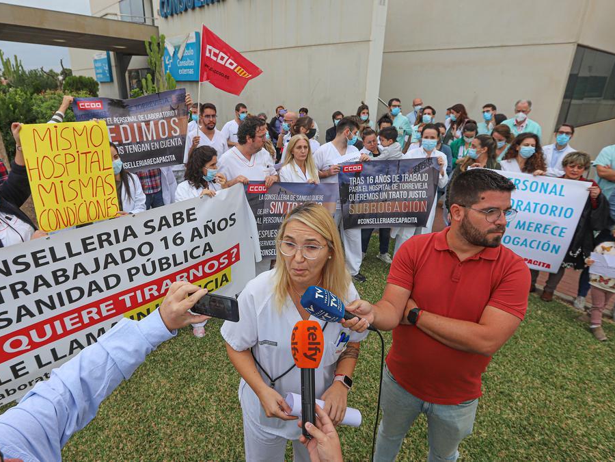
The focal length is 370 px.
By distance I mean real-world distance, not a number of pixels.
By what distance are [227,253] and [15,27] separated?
19435 millimetres

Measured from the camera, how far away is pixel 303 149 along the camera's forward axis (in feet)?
15.9

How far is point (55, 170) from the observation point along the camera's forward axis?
8.44 ft

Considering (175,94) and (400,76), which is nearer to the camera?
(175,94)

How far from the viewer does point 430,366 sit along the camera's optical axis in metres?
2.13

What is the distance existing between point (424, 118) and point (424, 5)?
5248mm

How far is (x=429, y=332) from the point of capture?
79.5 inches

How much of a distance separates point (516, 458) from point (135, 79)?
28813 millimetres

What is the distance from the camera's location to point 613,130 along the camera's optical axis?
15.5 meters

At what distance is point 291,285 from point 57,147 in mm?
2101

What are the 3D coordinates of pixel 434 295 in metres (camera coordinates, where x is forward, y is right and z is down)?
(2.08, 0.69, 0.35)

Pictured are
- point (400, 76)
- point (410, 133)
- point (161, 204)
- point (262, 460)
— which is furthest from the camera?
point (400, 76)

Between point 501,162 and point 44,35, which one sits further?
point 44,35

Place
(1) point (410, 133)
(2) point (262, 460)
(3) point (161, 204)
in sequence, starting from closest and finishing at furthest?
(2) point (262, 460), (3) point (161, 204), (1) point (410, 133)

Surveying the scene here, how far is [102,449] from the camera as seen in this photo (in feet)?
9.06

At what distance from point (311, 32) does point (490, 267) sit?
12.5m

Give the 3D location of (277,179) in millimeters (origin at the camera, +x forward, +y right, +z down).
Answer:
(4487, -389, -633)

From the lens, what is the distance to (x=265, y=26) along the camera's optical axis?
13.9 m

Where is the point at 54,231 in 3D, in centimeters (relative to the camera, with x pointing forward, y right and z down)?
(262, -193, 0)

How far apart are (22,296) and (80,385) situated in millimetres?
1364

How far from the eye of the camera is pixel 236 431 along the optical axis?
9.85ft

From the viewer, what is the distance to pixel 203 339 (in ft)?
13.4
